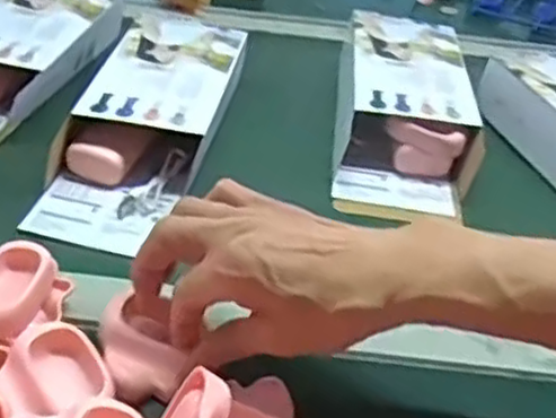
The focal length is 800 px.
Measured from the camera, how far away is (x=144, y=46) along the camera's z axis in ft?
2.086

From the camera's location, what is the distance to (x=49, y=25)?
64.3 centimetres

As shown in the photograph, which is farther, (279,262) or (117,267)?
(117,267)

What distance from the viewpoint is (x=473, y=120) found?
1.999ft

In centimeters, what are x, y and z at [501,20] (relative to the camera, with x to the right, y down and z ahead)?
(24.5, -20.7, 89.4)

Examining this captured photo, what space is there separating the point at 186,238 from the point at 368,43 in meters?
0.355

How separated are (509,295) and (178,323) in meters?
0.160

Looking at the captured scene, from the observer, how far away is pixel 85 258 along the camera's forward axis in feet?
1.652

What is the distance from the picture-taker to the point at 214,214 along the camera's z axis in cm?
41.7

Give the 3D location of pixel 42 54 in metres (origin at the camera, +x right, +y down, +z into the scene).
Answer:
(-0.183, -0.120, 0.609)

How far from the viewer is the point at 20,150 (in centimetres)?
61.0

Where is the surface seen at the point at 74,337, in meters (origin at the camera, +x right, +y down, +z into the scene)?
(-0.103, 0.065, 0.406)

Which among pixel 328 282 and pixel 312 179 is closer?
pixel 328 282

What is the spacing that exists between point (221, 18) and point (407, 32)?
0.202 metres

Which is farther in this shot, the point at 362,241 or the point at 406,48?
the point at 406,48

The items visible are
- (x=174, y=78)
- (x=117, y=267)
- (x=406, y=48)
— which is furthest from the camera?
(x=406, y=48)

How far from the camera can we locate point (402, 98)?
0.624 m

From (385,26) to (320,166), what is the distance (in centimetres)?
13.9

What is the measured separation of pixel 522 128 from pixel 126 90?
327 mm

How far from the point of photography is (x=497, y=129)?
2.299 ft

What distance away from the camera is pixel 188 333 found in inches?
16.25

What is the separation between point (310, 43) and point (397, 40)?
129mm

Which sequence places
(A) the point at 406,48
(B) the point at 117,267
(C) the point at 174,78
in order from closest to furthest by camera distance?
(B) the point at 117,267, (C) the point at 174,78, (A) the point at 406,48
